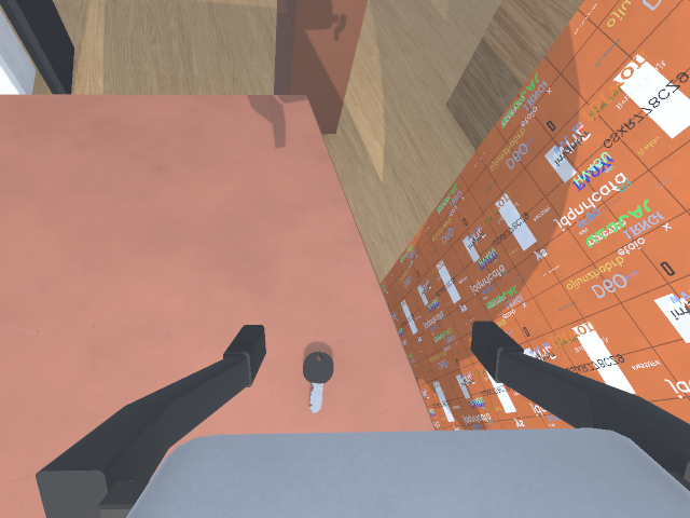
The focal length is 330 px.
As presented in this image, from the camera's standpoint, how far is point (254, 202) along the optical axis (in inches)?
11.56

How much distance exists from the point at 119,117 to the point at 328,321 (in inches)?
10.70

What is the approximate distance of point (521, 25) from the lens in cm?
126.7

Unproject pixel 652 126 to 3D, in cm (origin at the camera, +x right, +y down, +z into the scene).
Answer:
(33.4, -14.3, 35.9)

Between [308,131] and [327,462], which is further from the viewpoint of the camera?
[308,131]

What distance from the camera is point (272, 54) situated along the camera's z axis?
161.6 centimetres

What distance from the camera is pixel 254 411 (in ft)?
0.70

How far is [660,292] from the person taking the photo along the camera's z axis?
0.38 metres

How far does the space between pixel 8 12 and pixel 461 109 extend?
5.518 feet

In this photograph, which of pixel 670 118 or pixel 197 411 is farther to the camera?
pixel 670 118

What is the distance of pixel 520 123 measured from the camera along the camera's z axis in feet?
1.67

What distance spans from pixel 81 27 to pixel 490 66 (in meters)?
1.76

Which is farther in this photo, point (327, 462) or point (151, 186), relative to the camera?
point (151, 186)

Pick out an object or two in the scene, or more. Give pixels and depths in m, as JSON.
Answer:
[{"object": "key", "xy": [317, 377], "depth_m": 0.228}]

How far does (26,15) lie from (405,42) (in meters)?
1.73

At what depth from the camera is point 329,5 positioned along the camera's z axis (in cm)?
98.6

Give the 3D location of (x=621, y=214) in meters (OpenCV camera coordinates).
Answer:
(0.334, -0.054, 0.400)

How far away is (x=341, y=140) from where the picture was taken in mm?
1418
